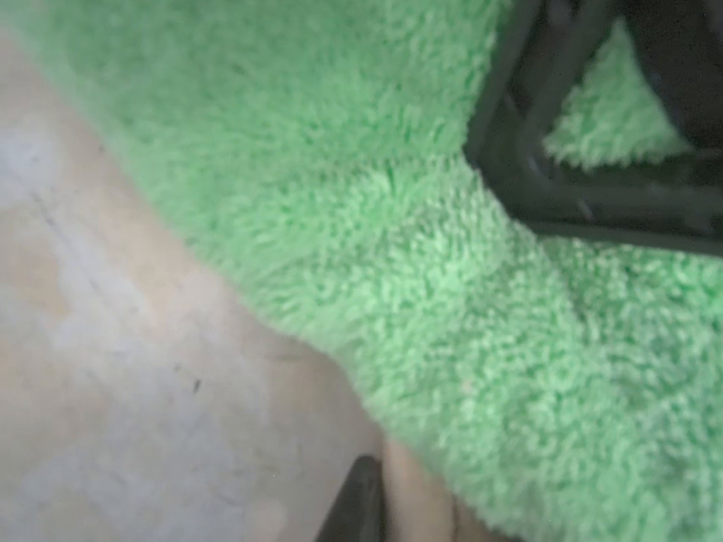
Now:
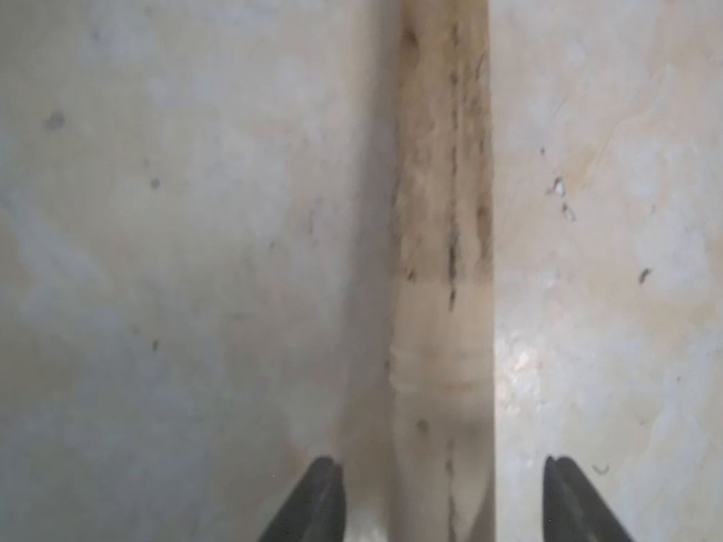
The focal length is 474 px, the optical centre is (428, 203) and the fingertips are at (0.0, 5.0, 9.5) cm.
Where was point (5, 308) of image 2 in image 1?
[38, 337]
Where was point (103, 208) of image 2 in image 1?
[152, 232]
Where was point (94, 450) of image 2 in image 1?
[119, 505]
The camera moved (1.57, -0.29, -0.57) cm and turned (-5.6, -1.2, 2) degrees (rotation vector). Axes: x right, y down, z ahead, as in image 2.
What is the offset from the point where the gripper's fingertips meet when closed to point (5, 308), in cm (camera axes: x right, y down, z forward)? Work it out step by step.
In image 1: (38, 337)
Lens distortion: small
With the camera's turn undone = (38, 337) rotated by (5.6, 1.2, -2) degrees = (67, 299)
Parallax in x = 67 - 5 = 62 px
Pixels from centre = 67 - 428 = -361 px
Depth = (focal length * move right - pixels from centre * move ahead) / parallax = (474 * 1.57 - (-361) * (-0.57)) / 62 = (744.18 - 205.77) / 62 = 538.41 / 62 = 8.7 cm
Right of the camera = (x - centre x) * depth / focal length = (5 - 428) * 8.7 / 474 = -7.8 cm
Down from the camera = (y - centre y) * depth / focal length = (308 - 203) * 8.7 / 474 = 1.9 cm
From the fingertips = (right, down, depth) - fingertips = (-7.8, 1.9, 8.7) - (0.0, 5.0, 9.5) = (-7.8, -3.1, -0.8) cm
Between the fingers? no
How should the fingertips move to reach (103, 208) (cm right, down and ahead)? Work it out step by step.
In image 1: (152, 232)
Lens distortion: small
With the camera's turn undone = (152, 232) rotated by (5.6, 1.2, -2) degrees = (166, 195)
Parallax in x = 166 - 103 = 63 px
Pixels from centre = 166 - 428 = -262 px
Depth = (focal length * move right - pixels from centre * move ahead) / parallax = (474 * 1.57 - (-262) * (-0.57)) / 63 = (744.18 - 149.34) / 63 = 594.84 / 63 = 9.4 cm
Right of the camera = (x - centre x) * depth / focal length = (103 - 428) * 9.4 / 474 = -6.4 cm
Down from the camera = (y - centre y) * depth / focal length = (208 - 203) * 9.4 / 474 = 0.1 cm
From the fingertips = (right, down, depth) - fingertips = (-6.4, 0.1, 9.4) - (0.0, 5.0, 9.5) = (-6.4, -4.9, -0.1) cm
Between the fingers? no
